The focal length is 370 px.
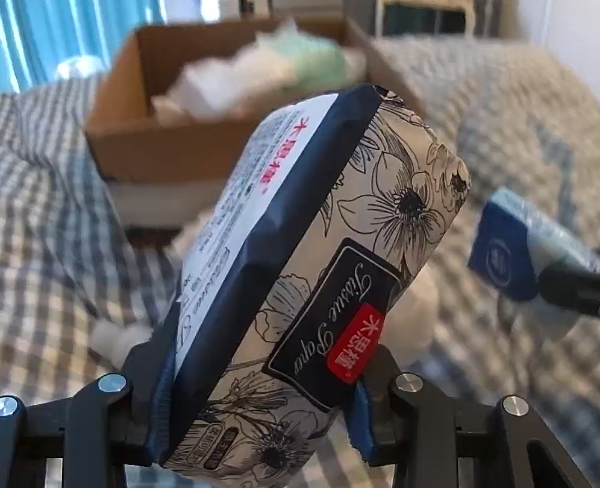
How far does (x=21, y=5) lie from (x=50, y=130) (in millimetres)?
1976

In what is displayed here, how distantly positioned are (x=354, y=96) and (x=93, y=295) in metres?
0.225

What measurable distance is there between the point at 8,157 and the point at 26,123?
0.328 feet

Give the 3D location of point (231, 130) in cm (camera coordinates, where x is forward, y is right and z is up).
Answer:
(20.1, -3.8, 6.4)

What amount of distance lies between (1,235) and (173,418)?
0.851ft

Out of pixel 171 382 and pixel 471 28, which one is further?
pixel 471 28

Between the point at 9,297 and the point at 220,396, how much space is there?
0.703 ft

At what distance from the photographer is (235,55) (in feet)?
1.102

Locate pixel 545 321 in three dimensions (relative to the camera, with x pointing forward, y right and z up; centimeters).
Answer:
(15.3, 12.3, -4.0)

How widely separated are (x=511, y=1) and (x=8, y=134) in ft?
9.512

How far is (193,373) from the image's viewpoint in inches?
3.21

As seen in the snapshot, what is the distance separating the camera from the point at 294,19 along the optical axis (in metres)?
0.324

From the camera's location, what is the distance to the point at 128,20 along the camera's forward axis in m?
1.715

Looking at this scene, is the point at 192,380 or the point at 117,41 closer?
the point at 192,380

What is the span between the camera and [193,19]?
1.803m

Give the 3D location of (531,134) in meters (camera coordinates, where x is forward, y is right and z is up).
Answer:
(0.323, 0.246, 0.107)

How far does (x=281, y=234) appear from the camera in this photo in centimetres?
8.3

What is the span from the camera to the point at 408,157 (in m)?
0.086

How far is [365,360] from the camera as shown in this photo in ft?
0.285

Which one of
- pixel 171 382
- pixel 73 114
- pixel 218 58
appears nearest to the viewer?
pixel 171 382

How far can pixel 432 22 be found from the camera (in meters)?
2.154

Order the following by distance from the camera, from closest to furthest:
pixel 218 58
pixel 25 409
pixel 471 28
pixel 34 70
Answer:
pixel 25 409 < pixel 218 58 < pixel 34 70 < pixel 471 28
